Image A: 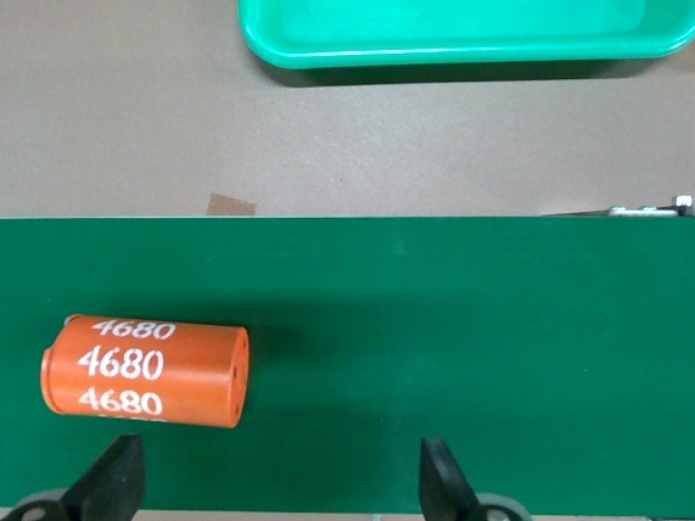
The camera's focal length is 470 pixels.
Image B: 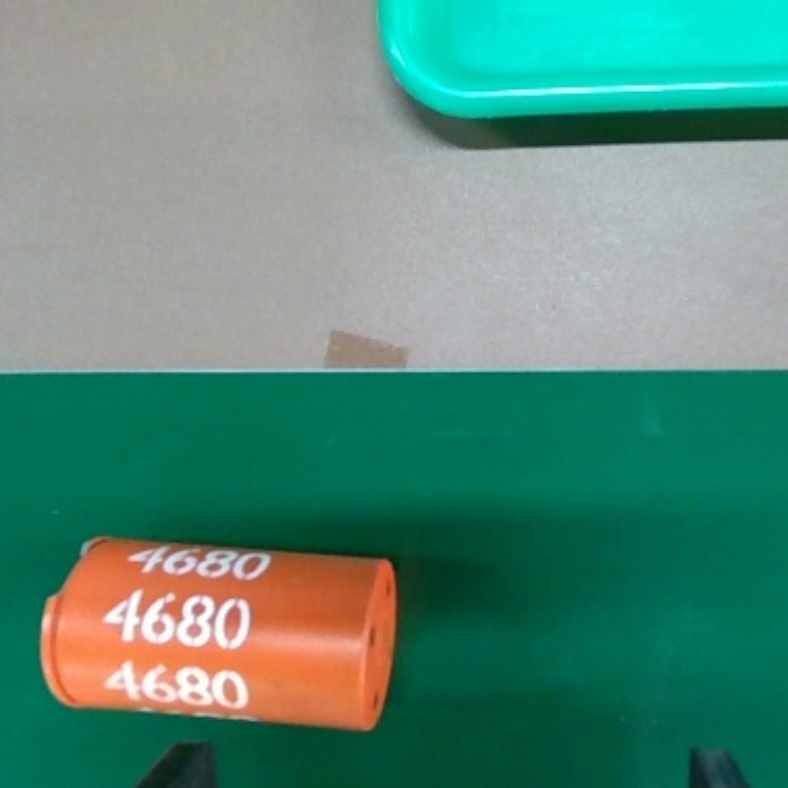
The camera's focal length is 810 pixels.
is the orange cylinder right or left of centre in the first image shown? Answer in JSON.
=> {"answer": "left"}
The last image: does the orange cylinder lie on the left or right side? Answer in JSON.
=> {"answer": "left"}
